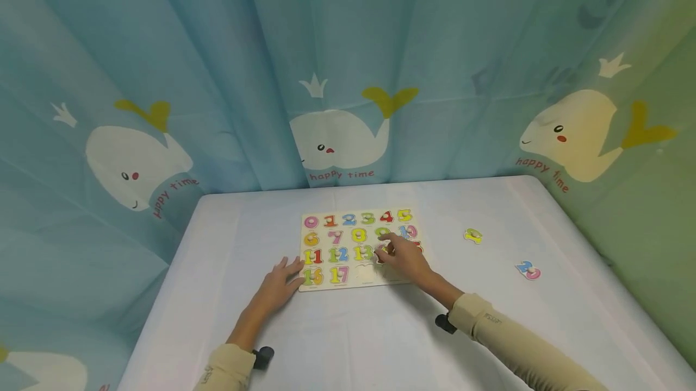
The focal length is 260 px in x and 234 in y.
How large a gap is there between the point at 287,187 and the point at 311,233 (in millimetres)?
192

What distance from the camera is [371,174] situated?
2.365 feet

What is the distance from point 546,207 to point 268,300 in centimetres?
71.8

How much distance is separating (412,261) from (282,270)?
0.258 metres

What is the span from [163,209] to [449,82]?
2.503 ft

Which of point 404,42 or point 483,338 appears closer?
point 483,338

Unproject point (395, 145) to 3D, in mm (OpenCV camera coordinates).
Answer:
(117, -136, 643)

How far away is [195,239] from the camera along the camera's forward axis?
0.618 meters

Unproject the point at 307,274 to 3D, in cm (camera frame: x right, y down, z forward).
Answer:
(-9.1, 19.7, 56.5)

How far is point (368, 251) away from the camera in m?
0.601

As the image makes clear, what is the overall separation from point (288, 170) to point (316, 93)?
10.33 inches

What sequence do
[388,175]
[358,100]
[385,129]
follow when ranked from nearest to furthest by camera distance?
[358,100], [385,129], [388,175]

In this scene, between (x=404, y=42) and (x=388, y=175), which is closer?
(x=404, y=42)

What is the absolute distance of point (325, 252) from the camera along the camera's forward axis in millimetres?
603

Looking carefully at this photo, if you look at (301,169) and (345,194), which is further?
(345,194)

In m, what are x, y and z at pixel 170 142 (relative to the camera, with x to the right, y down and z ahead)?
(-0.417, -0.134, 0.601)

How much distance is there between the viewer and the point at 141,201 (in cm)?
58.9

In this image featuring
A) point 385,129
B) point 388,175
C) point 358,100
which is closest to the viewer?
point 358,100

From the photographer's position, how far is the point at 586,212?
608 mm

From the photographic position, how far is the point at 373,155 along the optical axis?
0.663m

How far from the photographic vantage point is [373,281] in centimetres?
55.4

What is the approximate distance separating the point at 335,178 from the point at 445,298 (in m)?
0.438

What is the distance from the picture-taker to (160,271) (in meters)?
0.559
